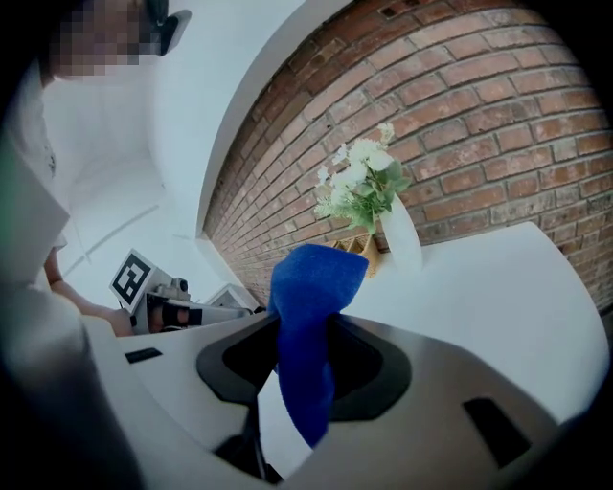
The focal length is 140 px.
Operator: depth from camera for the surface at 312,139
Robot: 40.1 cm.
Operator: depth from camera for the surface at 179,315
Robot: 11.8 cm.
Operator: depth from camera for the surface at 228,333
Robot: 6.7 cm.
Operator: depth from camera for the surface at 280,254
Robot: 87.7 cm.
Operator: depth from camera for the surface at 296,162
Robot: 47.9 cm.
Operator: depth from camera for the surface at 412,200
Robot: 33.9 cm.
